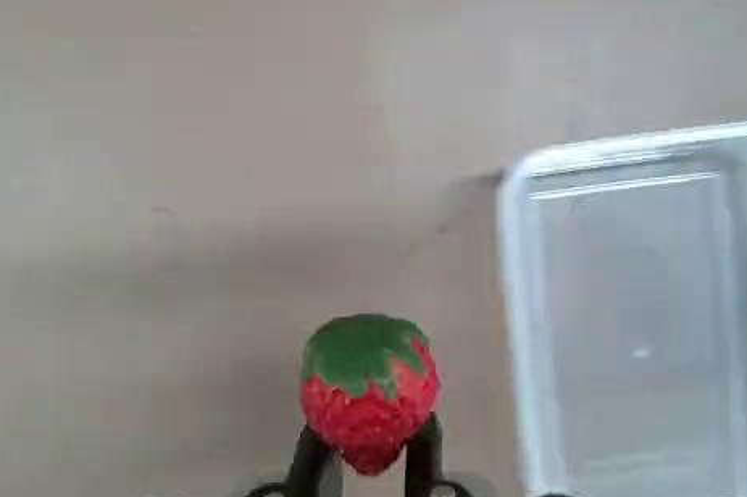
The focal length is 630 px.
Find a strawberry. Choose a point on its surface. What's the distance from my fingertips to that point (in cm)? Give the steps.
Where the fingertips would meet: pixel (377, 439), depth ≈ 15.6 cm
Strawberry: pixel (368, 392), depth ≈ 13.3 cm
Forward = object depth - fingertip depth = 13.3 - 15.6 = -2.3 cm
Right of the fingertips ≈ -0.1 cm
Down from the fingertips ≈ -1.8 cm
Total distance = √(forward² + right² + down²) = √((-2.3)² + (-0.1)² + (-1.8)²) = 2.9 cm
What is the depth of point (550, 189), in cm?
28.7
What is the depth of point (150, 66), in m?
0.288
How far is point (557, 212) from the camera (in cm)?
28.8
